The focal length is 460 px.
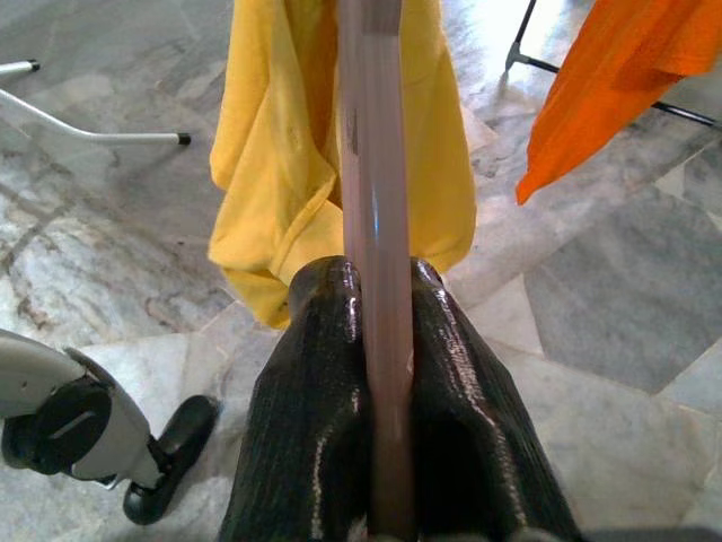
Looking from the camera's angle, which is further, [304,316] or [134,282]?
[134,282]

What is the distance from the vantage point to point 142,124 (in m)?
1.111

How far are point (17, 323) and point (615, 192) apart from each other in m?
1.250

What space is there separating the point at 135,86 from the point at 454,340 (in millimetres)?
1363

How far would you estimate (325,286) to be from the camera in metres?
0.072

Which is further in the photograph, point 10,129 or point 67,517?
point 10,129

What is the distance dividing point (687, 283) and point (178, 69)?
131.7cm

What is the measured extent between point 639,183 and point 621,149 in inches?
4.21

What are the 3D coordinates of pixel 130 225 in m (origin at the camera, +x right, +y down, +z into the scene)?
(-0.484, -0.091, 0.953)

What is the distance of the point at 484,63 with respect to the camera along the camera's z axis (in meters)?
1.261

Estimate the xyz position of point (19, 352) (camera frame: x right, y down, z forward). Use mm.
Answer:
(-265, 65, 353)

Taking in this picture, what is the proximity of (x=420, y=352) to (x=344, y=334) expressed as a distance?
0.035 ft

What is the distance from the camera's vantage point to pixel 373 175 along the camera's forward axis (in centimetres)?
6.4

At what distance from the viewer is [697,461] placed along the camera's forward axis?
0.750 m

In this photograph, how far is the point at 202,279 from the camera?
886mm

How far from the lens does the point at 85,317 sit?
840 millimetres

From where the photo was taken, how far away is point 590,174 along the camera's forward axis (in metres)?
1.054

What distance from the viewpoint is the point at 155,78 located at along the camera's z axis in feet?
3.947

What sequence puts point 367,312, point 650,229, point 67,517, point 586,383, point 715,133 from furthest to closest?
point 715,133, point 650,229, point 586,383, point 67,517, point 367,312

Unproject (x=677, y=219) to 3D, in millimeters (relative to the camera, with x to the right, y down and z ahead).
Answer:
(691, -108, 992)

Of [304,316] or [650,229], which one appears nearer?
[304,316]

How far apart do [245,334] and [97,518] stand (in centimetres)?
34.5

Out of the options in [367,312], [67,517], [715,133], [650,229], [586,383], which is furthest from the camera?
[715,133]
